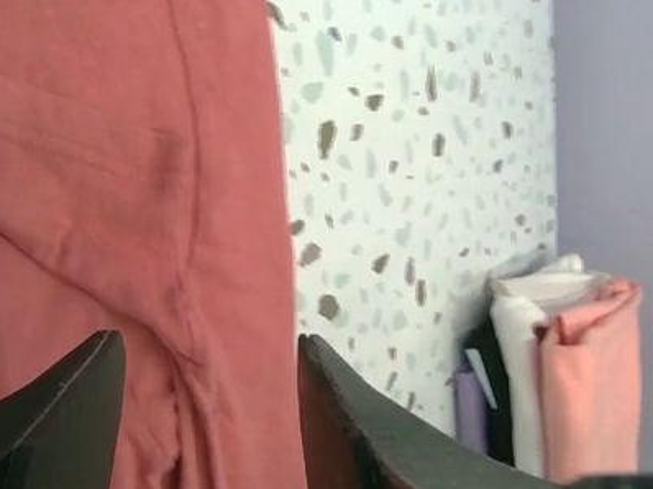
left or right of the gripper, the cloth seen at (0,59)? Left.
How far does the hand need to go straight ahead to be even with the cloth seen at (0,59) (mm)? 128 mm.
